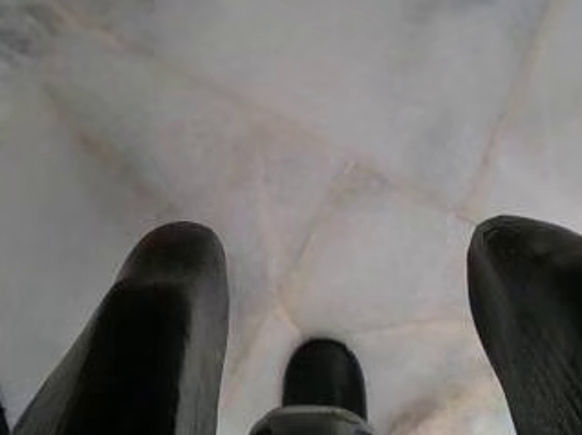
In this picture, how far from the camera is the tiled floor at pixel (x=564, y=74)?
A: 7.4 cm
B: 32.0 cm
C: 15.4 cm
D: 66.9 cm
D
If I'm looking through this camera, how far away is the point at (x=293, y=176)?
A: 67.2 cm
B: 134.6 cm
A
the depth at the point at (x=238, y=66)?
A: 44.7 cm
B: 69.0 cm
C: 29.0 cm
B
